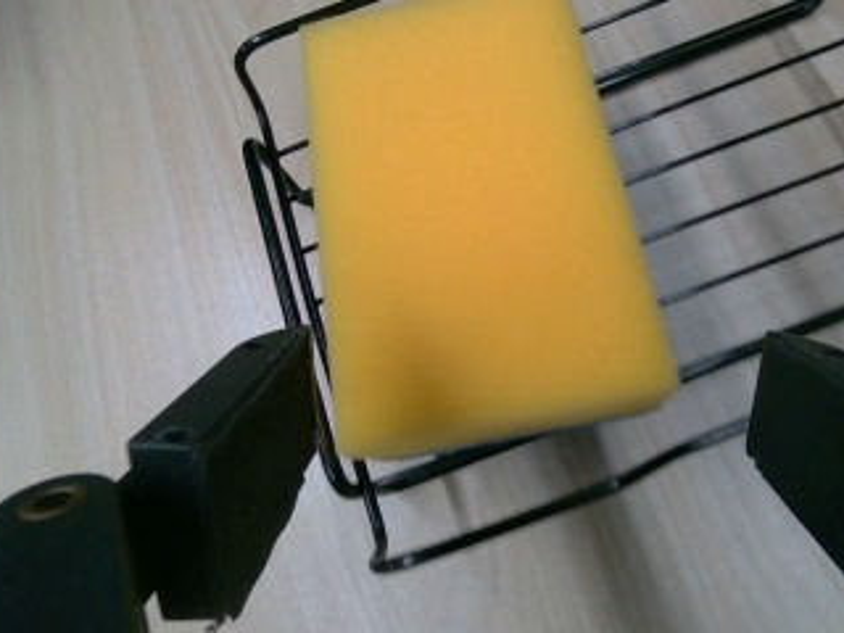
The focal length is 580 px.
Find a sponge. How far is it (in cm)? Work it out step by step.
Pixel: (478, 225)
Endpoints: (320, 245), (624, 192)
Span in pixels = √((624 − 320)² + (245 − 192)²) = 309 px
True span ≈ 6.9 cm
Depth = focal length × true span / span in pixels = 580 × 6.9 / 309 = 13.0 cm
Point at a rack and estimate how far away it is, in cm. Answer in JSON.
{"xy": [813, 170], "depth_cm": 18.6}
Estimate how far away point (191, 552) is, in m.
0.064
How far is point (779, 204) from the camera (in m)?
0.184
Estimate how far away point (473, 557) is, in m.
0.168
